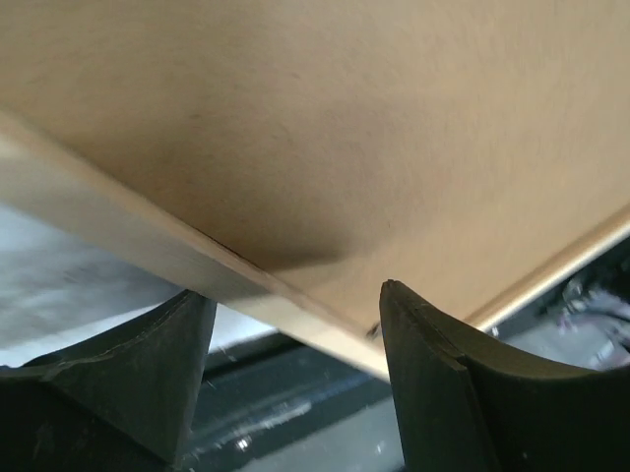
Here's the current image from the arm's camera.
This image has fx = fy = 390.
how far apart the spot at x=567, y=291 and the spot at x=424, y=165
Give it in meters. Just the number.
0.315
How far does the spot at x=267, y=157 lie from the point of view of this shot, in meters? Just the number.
0.125
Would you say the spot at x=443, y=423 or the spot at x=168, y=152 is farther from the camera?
spot at x=168, y=152
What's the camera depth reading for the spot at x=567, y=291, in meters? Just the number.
0.381
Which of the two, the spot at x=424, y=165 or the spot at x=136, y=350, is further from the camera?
spot at x=424, y=165
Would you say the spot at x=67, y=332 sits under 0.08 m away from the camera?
no
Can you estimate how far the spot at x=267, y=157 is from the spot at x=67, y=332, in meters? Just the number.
0.094
